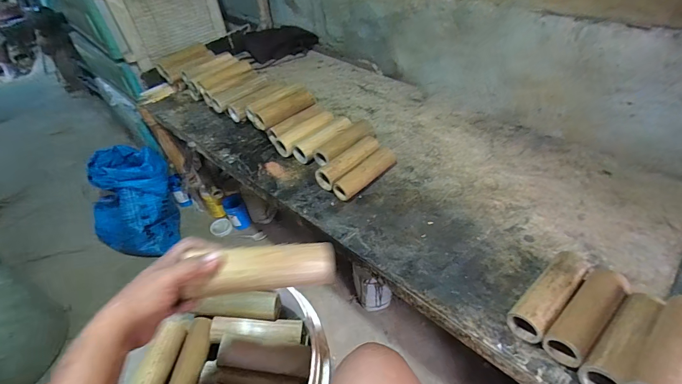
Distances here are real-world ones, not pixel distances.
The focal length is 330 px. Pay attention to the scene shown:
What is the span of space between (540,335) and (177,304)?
0.51 m

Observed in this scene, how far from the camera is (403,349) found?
3.388 feet

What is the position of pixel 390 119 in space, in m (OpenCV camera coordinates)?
(0.150, -0.218, 1.002)

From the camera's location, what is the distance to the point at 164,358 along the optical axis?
24.07 inches

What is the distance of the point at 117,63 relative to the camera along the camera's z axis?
3.834ft

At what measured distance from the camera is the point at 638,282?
0.60 m

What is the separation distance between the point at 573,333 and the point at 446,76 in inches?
32.49

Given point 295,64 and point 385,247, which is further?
point 295,64

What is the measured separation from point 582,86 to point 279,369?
95.2 centimetres

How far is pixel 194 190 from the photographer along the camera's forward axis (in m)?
1.45

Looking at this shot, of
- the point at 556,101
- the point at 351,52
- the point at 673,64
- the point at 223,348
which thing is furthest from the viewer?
the point at 351,52

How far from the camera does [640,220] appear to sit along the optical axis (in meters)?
0.70

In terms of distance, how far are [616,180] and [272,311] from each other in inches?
32.70

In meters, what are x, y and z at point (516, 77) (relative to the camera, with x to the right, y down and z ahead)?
(0.490, -0.320, 0.930)

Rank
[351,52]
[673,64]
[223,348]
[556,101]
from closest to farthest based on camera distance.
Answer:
1. [223,348]
2. [673,64]
3. [556,101]
4. [351,52]

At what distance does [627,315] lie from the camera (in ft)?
1.62

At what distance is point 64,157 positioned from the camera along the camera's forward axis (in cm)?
190.5

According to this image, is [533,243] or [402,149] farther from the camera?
[402,149]

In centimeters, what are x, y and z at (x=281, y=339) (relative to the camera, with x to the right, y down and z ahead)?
(-11.8, 29.4, 66.9)

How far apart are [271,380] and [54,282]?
57.31 inches

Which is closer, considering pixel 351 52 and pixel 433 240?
pixel 433 240

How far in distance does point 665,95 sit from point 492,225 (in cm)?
48.4

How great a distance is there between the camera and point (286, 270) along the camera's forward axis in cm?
44.2
